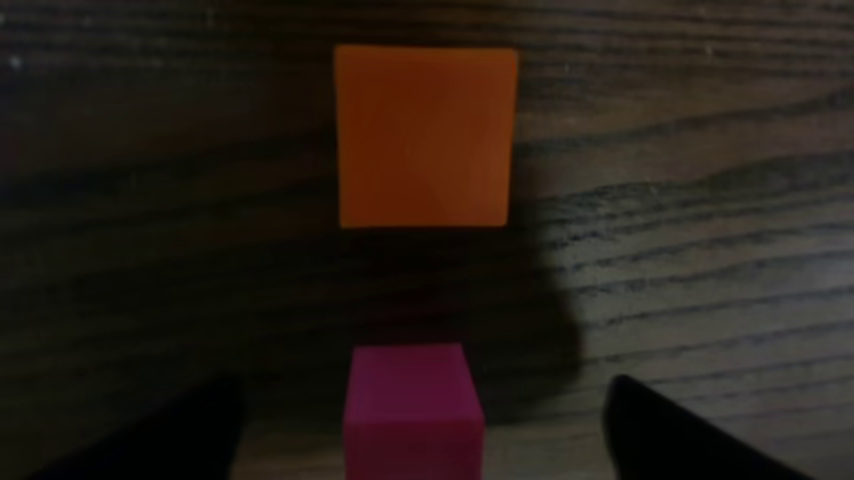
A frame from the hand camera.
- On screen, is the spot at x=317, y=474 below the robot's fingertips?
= yes
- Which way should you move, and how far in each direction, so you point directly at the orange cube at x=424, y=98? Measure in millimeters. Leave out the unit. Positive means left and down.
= [-1, -65]
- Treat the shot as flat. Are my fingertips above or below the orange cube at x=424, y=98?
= below
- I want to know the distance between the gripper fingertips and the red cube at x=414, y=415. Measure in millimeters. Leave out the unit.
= 21
